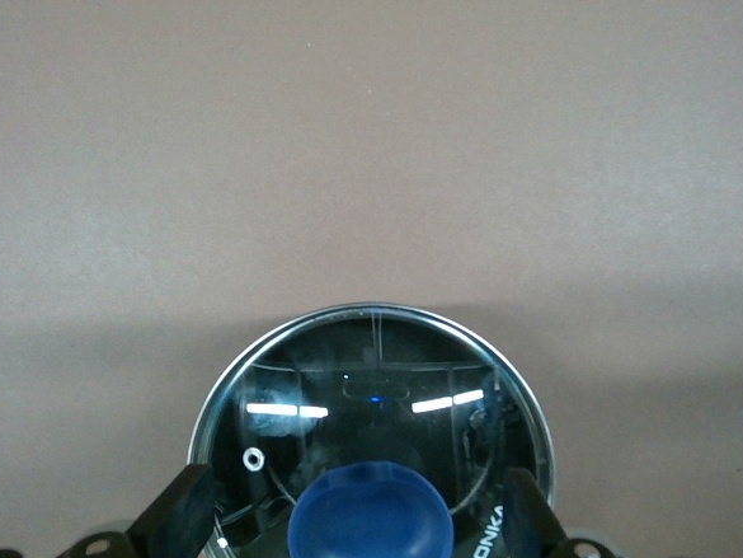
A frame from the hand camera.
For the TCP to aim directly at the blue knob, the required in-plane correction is 0.3 centimeters to the right and 2.0 centimeters down.
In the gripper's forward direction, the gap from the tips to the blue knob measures 1.4 centimeters.
